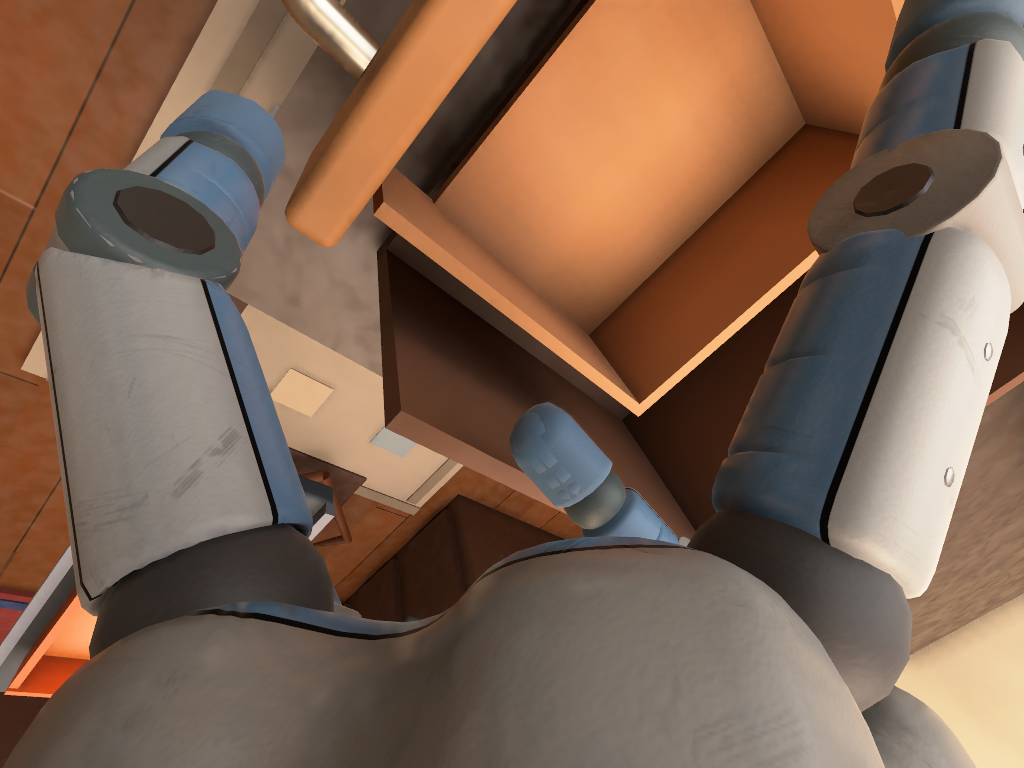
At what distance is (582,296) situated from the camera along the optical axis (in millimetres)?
250

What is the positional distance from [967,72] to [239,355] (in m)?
0.11

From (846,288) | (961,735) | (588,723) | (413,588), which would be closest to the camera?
(588,723)

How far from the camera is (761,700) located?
2.7cm

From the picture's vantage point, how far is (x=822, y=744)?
0.03m

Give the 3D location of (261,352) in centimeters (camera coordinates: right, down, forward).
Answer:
(-66.2, -8.3, 123.2)

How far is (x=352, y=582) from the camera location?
1938 millimetres

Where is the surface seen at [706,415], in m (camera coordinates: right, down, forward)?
(0.131, 0.021, 0.313)

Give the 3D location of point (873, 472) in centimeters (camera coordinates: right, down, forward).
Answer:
(3.6, 0.9, 4.7)

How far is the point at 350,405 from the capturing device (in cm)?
139.8

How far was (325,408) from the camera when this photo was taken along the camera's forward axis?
4.535ft

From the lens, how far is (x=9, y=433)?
1217 millimetres

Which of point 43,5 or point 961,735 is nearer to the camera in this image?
point 43,5

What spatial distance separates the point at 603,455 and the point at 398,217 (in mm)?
94

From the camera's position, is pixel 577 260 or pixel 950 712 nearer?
pixel 577 260

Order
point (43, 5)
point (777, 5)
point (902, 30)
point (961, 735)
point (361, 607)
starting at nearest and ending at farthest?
1. point (902, 30)
2. point (777, 5)
3. point (43, 5)
4. point (961, 735)
5. point (361, 607)

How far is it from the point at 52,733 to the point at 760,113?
0.915ft

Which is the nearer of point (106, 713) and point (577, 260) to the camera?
point (106, 713)

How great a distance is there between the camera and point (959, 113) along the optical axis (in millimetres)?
63

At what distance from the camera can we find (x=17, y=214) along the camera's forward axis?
95.4 cm

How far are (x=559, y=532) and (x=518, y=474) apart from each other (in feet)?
6.69

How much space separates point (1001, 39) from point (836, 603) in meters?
0.09

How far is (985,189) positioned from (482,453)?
0.426 feet
